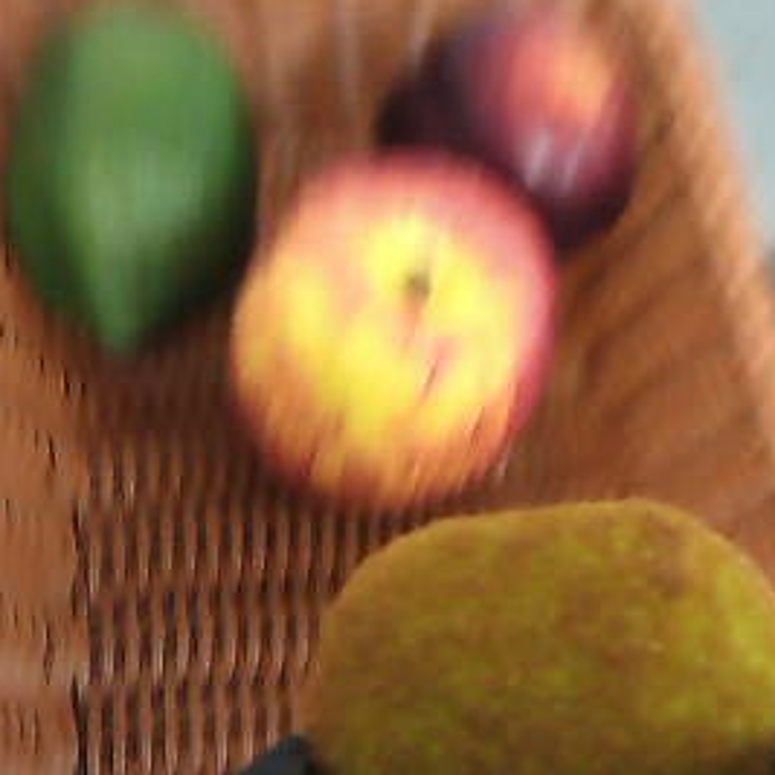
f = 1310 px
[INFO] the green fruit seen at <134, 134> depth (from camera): 28.8 cm.
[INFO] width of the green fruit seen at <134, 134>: 5.4 cm.
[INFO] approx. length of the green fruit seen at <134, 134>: 8.3 cm.
